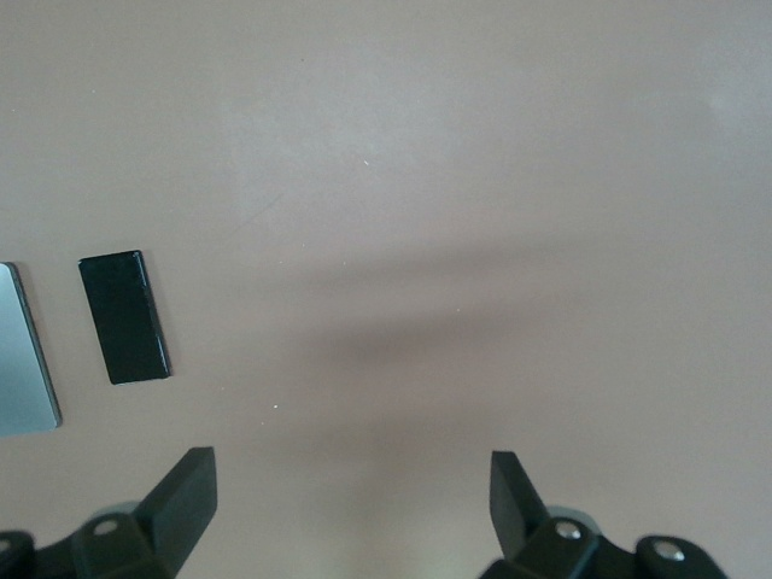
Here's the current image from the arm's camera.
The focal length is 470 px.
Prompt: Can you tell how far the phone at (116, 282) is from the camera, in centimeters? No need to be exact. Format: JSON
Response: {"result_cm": 55}

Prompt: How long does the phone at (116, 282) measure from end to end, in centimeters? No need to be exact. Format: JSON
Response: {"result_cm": 16}

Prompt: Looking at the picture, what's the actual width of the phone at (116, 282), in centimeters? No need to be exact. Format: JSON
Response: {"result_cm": 8}

